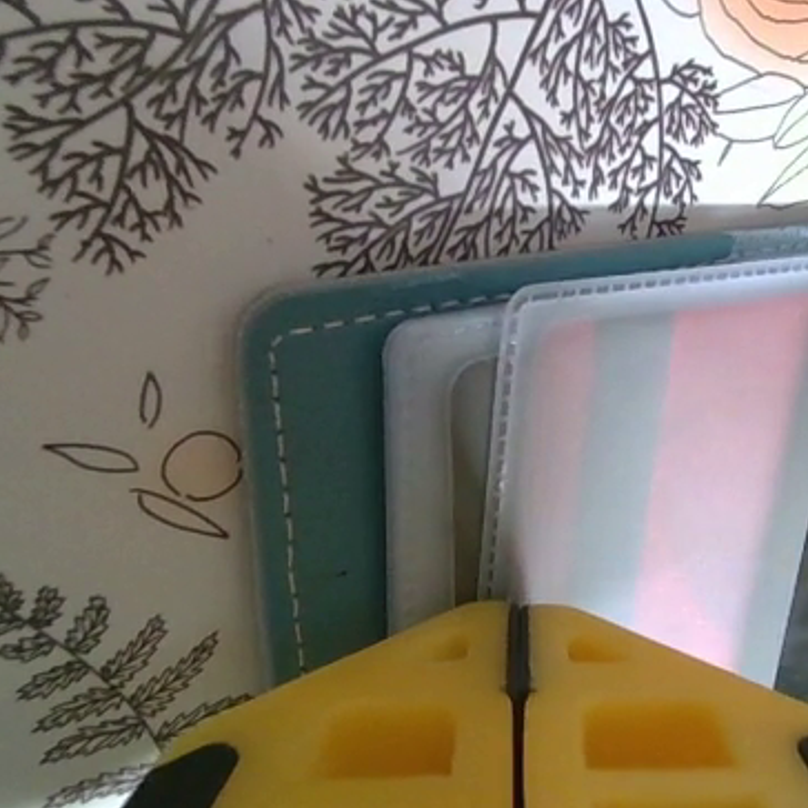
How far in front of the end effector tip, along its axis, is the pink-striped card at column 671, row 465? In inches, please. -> ~0.6 inches.
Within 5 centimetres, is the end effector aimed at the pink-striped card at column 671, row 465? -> Yes.
